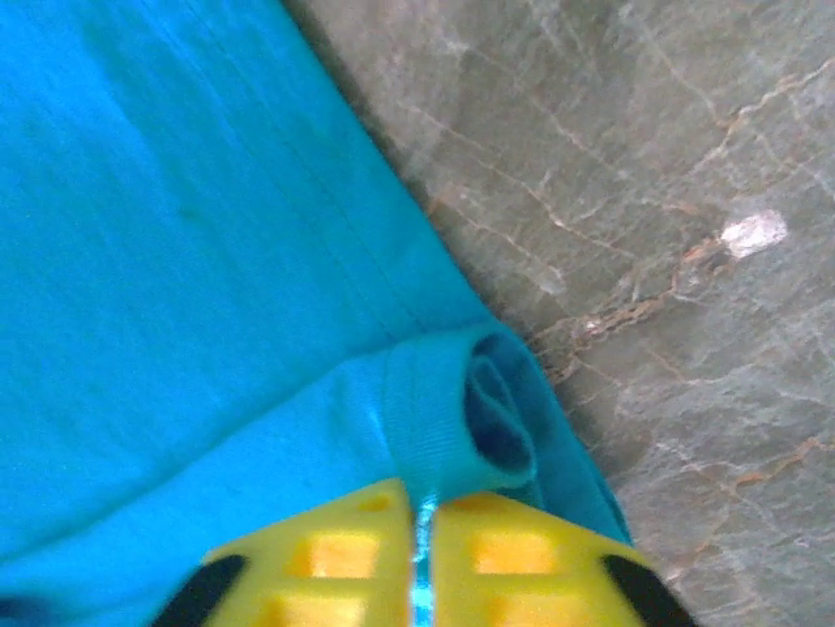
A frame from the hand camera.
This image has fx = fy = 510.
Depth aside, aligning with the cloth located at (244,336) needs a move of 4 cm left and 2 cm up.
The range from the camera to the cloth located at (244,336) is 11 cm.
